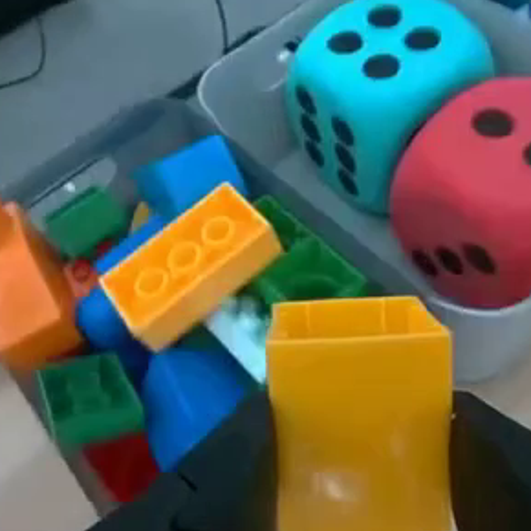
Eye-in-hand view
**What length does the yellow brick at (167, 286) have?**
roughly 6.4 cm

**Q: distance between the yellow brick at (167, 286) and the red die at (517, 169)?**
roughly 14.2 cm

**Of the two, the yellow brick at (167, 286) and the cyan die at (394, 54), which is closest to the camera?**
the yellow brick

